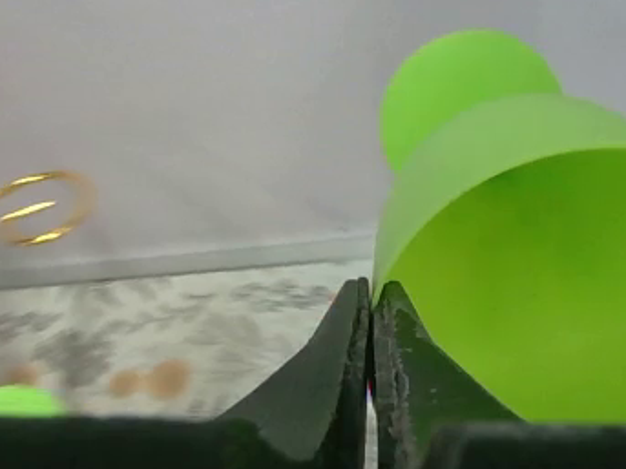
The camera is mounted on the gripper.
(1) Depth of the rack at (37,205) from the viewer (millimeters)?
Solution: 703
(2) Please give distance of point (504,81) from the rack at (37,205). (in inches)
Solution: 21.9
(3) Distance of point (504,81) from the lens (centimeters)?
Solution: 25.8
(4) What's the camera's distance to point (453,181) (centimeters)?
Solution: 13.4
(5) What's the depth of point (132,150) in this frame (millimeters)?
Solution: 637
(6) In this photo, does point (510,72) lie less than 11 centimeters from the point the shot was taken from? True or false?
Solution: false
